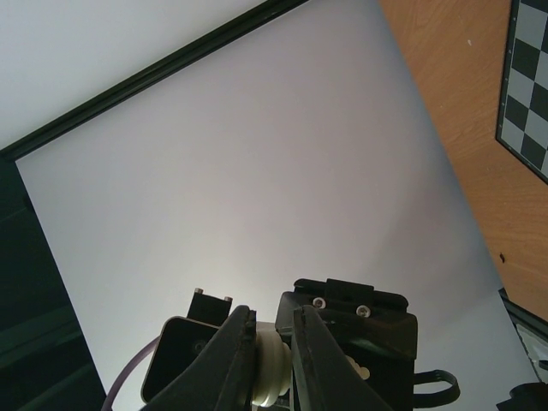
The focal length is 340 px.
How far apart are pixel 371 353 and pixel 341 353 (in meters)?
0.111

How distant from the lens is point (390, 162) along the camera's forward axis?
27.28 inches

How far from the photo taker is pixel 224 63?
74.5 centimetres

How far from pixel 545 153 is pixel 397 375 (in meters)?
0.310

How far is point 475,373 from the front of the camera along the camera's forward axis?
0.679m

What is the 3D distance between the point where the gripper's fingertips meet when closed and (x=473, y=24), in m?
0.443

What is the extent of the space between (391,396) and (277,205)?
0.591 m

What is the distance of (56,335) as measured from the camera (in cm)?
167.7

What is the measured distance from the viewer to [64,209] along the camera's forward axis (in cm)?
82.2

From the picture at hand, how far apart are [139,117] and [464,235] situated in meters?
0.759

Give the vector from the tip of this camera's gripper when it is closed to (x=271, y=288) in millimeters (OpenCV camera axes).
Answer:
(-5, 155, 645)

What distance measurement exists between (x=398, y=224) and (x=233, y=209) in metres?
0.355

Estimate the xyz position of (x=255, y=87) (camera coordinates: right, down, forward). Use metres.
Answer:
(-0.039, -0.255, 0.736)

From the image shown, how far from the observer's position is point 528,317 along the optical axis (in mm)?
579

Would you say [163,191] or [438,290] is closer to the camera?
[438,290]

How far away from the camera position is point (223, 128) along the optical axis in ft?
2.463

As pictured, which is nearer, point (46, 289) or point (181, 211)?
point (181, 211)

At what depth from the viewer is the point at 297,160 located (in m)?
0.725

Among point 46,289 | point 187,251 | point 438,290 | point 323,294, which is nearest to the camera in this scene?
point 323,294

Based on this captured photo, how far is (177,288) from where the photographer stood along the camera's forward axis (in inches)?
30.56

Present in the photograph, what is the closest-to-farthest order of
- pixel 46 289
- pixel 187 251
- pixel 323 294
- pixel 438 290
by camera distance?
pixel 323 294
pixel 438 290
pixel 187 251
pixel 46 289

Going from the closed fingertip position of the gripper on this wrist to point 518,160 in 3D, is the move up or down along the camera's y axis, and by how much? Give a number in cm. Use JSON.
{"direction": "up", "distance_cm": 8.6}

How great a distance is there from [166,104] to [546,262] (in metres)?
0.761

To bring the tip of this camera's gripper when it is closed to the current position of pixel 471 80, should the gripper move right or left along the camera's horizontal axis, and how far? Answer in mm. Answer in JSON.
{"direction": "right", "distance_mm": 260}

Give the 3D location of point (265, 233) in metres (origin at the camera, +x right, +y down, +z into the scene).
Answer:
(-0.019, 0.065, 0.741)

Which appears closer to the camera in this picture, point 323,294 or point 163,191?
point 323,294

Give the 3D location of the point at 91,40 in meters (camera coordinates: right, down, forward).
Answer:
(-0.331, -0.296, 0.600)
